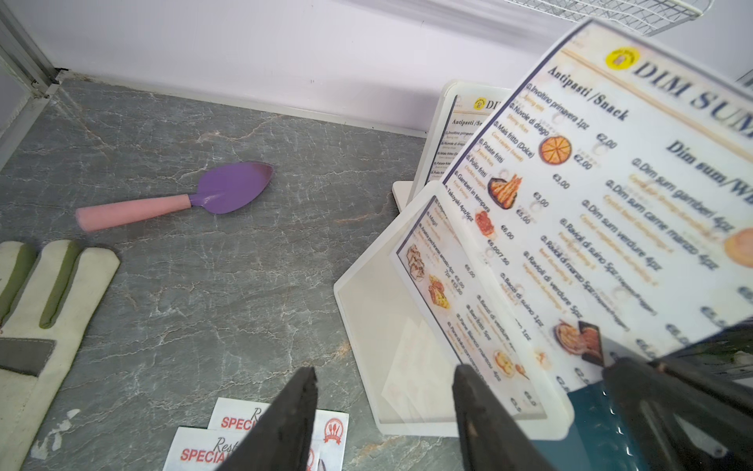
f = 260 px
Question: Which direction and how far sideways to align the fingertips with the purple trowel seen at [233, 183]? Roughly is fine.
Answer: Taken left-right from the claw, the purple trowel is located 21 cm left.

Question: How far away is the Dim Sum menu seen at [600, 182] from the hand's fingertips? Roughly is fine.
Answer: The distance separating the Dim Sum menu seen at [600, 182] from the fingertips is 14 cm.

Question: In the approach direction, what's the distance between the fingertips and the purple trowel? Roughly is fine.
Answer: The axial distance from the jaws to the purple trowel is 31 cm.

